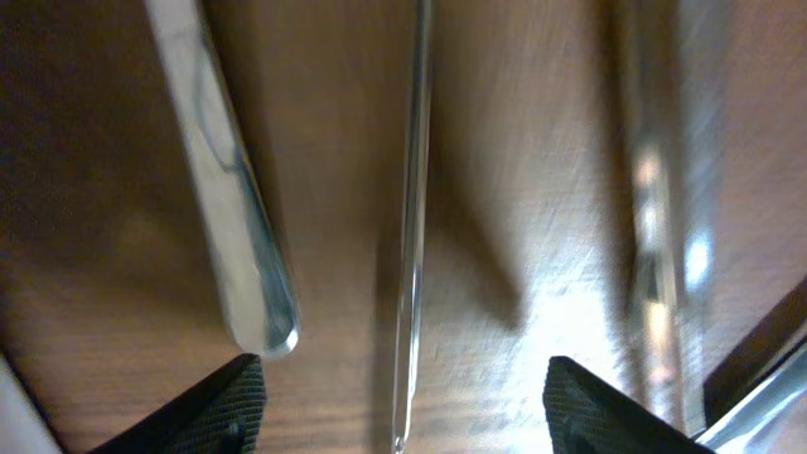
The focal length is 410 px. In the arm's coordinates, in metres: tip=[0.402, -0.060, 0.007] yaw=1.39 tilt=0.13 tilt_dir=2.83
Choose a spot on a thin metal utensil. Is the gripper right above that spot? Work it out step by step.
Thin metal utensil: pixel (407, 328)
Going straight down, the gripper lands at: (398, 334)
Offset right in the picture ≈ 0.003 m
Offset up in the picture ≈ 0.002 m
Picture right, in the arm's axes = (cos(yaw), sin(yaw)) = (cos(1.39), sin(1.39)) = (0.180, 0.984)
Picture up, in the arm's axes = (-sin(yaw), cos(yaw)) = (-0.984, 0.180)
Move = offset right × picture right + offset up × picture up = 0.003 × (0.180, 0.984) + 0.002 × (-0.984, 0.180) = (-0.001, 0.003) m
Target = tip + move = (0.402, -0.060) + (-0.001, 0.003) = (0.401, -0.057) m
Length of the move = √((-0.001)² + 0.003²) = 0.003 m
Lined up (within 0.02 m)? 0.003 < 0.02, so yes
